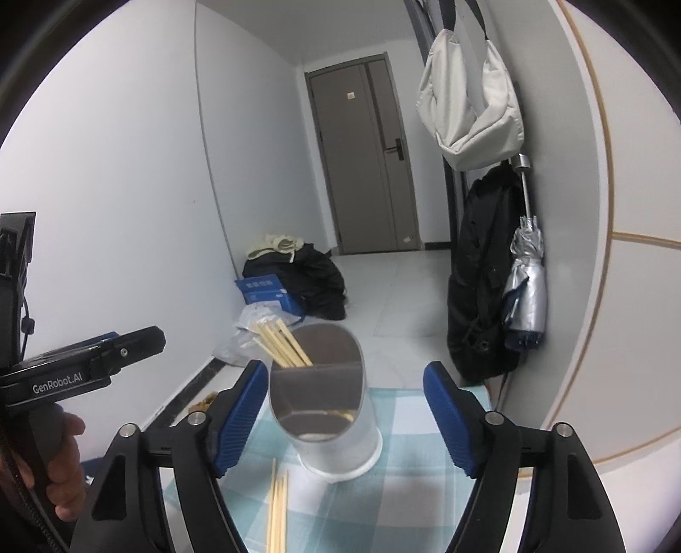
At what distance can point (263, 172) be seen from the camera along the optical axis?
1632 mm

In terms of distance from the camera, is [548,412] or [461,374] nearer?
[548,412]

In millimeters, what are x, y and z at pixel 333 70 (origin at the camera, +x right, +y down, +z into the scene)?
(-145, -2221, 1878)

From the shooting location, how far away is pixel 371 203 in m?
2.46

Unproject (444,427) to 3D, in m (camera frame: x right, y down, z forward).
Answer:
(0.037, 0.050, 0.086)

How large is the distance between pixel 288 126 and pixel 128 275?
183.6 centimetres

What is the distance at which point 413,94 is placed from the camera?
1813 mm

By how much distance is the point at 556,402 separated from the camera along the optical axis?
0.29m

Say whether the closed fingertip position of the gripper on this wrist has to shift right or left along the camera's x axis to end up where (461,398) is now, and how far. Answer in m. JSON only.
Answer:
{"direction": "right", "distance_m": 0.041}

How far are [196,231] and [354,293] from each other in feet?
3.65

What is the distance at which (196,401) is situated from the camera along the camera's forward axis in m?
1.01

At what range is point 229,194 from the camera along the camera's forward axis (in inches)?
52.65

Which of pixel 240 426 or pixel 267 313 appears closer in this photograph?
pixel 240 426

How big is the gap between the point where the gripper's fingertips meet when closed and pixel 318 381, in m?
0.17

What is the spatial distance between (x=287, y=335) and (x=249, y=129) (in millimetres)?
1748

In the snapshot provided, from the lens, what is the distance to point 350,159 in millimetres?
2306

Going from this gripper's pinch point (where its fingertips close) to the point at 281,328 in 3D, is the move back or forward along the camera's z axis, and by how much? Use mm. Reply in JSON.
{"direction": "forward", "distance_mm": 167}

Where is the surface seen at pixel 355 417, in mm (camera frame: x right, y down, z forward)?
(7, 120, 237)

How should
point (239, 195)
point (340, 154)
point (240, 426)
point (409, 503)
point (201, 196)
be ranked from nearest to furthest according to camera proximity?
point (240, 426) < point (409, 503) < point (201, 196) < point (239, 195) < point (340, 154)

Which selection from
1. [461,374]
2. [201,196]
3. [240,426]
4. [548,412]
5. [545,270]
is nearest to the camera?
[240,426]

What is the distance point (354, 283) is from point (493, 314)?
1.58 metres

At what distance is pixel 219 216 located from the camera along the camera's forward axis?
1275 mm

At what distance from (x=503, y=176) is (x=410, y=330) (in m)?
1.01

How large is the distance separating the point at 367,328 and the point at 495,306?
1.00 metres

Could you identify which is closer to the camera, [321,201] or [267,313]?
[267,313]

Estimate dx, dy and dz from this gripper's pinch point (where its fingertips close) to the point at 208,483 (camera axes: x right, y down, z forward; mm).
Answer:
(-37, 13, -81)

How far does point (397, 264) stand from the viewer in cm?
225.0
